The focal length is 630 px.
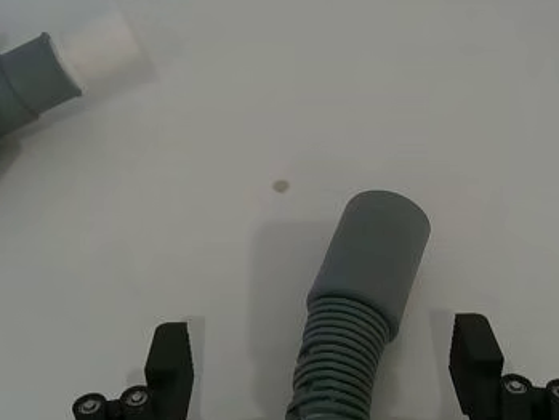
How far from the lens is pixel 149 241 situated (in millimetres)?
229

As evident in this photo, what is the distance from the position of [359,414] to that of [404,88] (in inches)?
6.45

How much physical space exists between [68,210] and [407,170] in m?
0.130

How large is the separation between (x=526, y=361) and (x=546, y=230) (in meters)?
0.052

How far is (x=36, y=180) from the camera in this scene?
249mm

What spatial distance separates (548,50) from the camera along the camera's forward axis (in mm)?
280

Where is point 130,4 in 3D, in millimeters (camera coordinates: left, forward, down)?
(73, 318, -100)

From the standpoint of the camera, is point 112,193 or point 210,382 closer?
point 210,382

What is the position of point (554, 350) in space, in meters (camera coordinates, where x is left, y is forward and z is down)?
(-0.090, 0.199, 0.046)

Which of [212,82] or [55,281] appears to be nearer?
[55,281]

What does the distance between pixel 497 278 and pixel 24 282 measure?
16.5cm

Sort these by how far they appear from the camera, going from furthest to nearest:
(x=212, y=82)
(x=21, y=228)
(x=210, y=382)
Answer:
(x=212, y=82), (x=21, y=228), (x=210, y=382)

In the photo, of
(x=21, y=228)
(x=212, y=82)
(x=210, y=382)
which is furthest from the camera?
(x=212, y=82)

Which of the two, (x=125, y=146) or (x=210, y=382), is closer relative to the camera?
(x=210, y=382)

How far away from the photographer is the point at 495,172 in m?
0.241

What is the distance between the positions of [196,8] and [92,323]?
171 millimetres

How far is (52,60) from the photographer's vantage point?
0.249 meters

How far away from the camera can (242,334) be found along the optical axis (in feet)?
0.674

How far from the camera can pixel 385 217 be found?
19.6 cm

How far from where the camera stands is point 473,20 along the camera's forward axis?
29.8 centimetres

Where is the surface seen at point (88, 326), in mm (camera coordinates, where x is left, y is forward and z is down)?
(64, 209, 39)

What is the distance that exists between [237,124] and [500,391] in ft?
0.515

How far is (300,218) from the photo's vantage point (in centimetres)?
23.2
